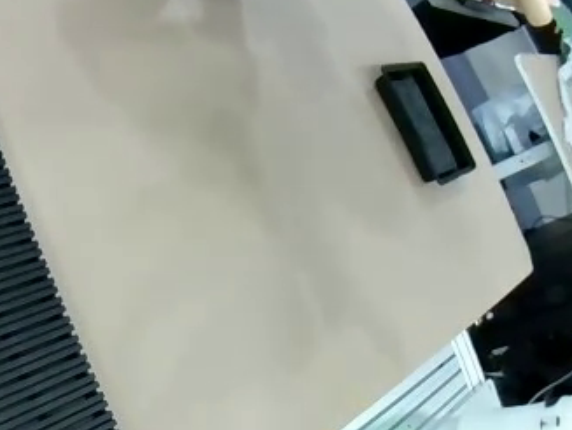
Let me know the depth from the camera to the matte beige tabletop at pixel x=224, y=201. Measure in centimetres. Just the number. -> 63.6
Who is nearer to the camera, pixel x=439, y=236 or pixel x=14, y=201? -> pixel x=14, y=201
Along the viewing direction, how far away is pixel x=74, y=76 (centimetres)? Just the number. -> 56.7
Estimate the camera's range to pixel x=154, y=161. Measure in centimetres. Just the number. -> 59.4
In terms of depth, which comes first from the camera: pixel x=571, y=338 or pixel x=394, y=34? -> pixel x=394, y=34
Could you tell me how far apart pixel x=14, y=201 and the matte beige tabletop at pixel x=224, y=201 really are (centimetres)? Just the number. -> 23.1
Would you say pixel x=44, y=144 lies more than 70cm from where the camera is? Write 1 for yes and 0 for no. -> 0
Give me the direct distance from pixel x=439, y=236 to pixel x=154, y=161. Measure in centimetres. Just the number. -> 46.1
